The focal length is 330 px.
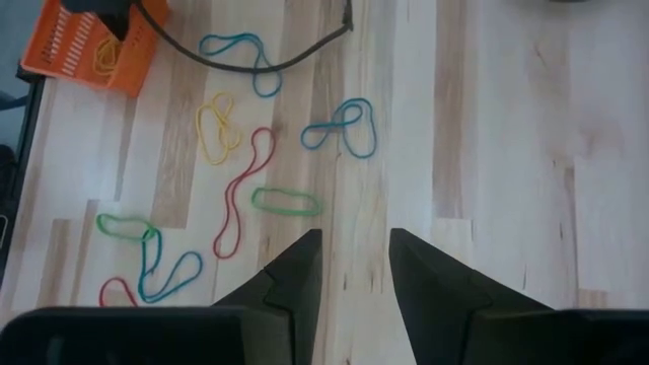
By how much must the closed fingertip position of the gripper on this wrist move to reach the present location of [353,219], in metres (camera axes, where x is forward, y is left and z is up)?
(0.229, -0.018, -0.016)

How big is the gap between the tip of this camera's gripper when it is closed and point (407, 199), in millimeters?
235

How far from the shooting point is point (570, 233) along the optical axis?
0.303 m

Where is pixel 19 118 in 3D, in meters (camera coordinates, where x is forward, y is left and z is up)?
(0.428, 0.401, 0.088)

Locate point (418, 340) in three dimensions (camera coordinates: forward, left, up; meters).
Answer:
(0.083, -0.024, -0.039)

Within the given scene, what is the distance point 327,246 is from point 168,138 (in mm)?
227

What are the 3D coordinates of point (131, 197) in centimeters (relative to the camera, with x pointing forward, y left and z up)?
(38.3, 22.7, -1.4)

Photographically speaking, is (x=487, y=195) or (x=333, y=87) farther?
(x=333, y=87)

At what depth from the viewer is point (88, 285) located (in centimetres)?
37.4

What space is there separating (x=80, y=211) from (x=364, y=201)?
338 mm

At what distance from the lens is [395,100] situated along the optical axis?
351 millimetres

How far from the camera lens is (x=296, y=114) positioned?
1.202ft

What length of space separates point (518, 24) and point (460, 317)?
0.384 metres

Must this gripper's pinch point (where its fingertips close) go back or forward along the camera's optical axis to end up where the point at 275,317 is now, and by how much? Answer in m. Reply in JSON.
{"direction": "back", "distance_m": 0.061}

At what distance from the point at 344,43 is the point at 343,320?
29.8 centimetres

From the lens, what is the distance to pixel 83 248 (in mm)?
382

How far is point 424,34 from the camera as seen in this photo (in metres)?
0.357

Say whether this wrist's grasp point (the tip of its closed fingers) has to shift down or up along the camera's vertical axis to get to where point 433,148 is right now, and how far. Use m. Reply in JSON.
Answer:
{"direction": "up", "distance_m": 0.056}

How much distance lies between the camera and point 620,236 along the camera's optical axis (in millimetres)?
296

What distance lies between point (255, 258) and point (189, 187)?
113mm

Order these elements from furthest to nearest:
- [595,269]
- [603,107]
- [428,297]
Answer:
[603,107] > [595,269] > [428,297]

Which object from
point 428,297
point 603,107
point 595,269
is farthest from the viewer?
point 603,107

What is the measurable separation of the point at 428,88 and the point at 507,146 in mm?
98

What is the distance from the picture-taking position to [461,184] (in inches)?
12.85

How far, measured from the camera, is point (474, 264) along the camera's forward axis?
313 mm
